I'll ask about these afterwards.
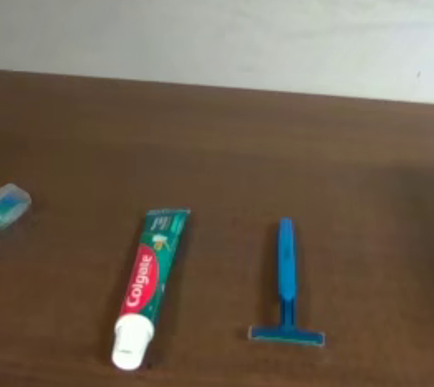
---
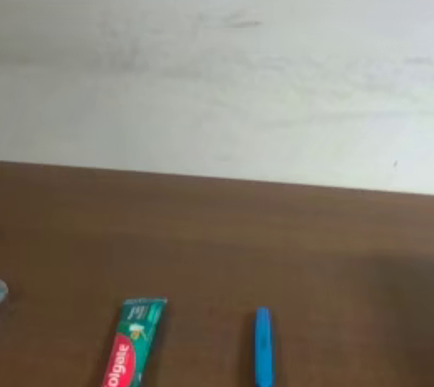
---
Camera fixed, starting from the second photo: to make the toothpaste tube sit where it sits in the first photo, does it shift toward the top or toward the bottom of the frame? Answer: Toward the top
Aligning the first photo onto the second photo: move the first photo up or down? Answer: Down
